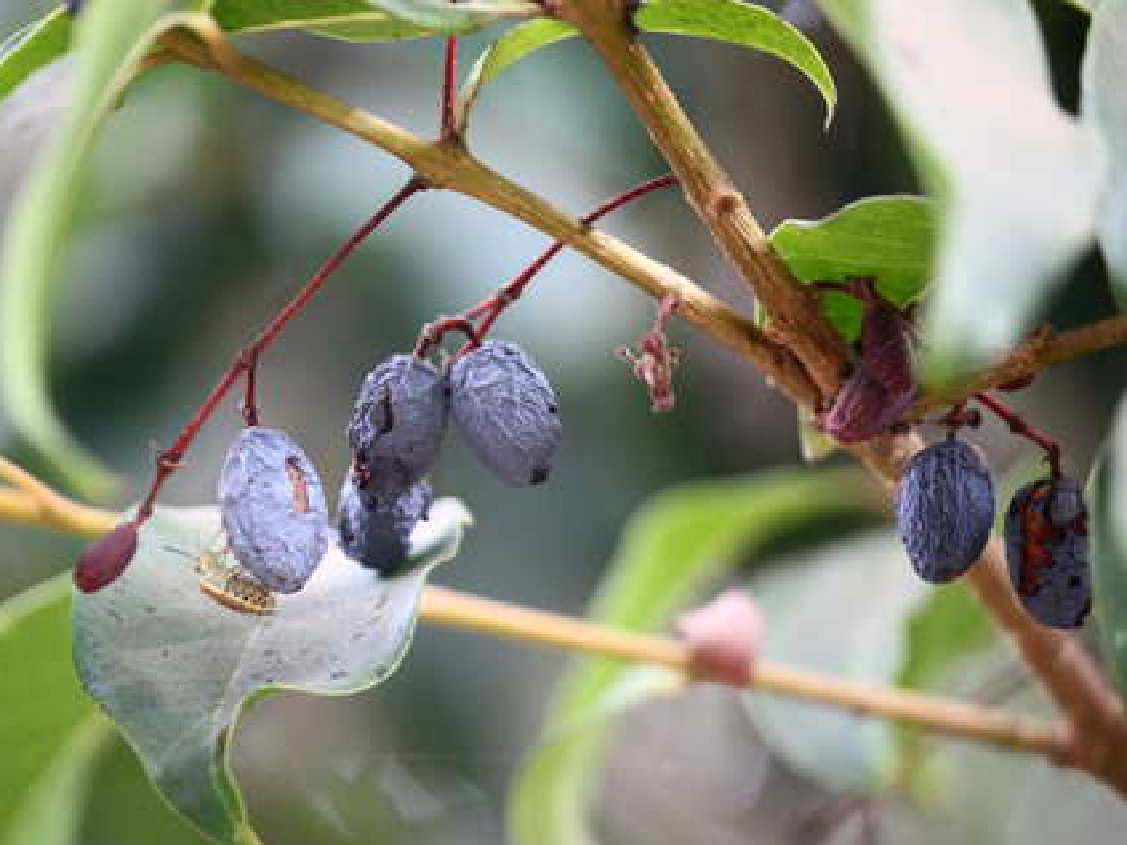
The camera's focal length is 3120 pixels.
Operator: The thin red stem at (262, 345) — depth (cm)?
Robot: Maybe 23.3 cm.
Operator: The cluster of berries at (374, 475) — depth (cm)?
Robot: Maybe 23.7 cm.
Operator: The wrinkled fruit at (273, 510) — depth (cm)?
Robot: Maybe 23.3 cm.
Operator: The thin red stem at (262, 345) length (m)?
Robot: Looks like 0.033 m.
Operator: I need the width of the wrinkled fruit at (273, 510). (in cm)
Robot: 0.8 cm
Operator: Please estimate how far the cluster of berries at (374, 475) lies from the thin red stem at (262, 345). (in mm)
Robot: About 14 mm.
